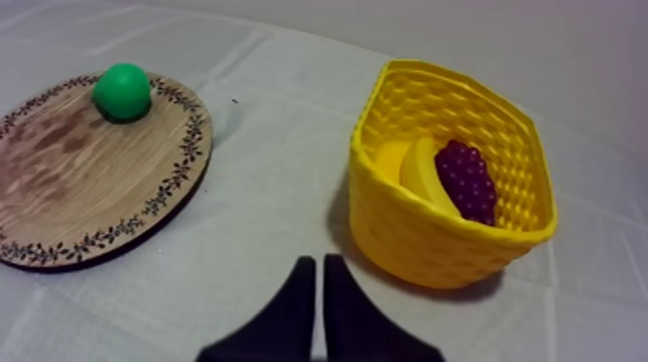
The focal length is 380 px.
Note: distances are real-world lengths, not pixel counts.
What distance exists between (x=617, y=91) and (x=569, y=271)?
1.362 feet

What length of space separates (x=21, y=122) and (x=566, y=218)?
2.295 ft

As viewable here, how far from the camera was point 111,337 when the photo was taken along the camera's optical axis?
0.22 metres

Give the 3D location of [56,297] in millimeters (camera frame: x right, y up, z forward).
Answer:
(-220, -91, 227)

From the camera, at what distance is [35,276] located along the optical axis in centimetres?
23.1

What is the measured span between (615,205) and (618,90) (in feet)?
0.77

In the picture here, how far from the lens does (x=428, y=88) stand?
15.64 inches

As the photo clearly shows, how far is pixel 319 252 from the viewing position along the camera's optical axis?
316mm

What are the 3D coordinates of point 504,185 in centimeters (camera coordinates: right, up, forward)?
(18.2, -0.3, 37.2)

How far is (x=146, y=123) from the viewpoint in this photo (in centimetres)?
38.1

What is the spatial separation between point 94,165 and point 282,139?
0.680 ft

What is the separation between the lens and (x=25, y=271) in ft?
0.76

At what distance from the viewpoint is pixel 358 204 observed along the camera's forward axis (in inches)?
11.07

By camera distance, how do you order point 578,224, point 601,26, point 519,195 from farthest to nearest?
point 601,26 > point 578,224 > point 519,195

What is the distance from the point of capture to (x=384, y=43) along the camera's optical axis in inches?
23.68

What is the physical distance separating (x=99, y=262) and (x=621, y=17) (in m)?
0.80

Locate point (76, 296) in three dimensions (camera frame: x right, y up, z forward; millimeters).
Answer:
(-202, -89, 234)

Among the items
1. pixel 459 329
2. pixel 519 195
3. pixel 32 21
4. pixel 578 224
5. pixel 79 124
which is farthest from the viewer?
pixel 32 21

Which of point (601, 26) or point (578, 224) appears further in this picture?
point (601, 26)

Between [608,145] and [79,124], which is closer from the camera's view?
[79,124]

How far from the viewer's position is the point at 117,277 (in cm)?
25.6

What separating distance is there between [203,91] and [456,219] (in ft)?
1.16

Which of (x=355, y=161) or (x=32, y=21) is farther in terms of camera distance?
(x=32, y=21)
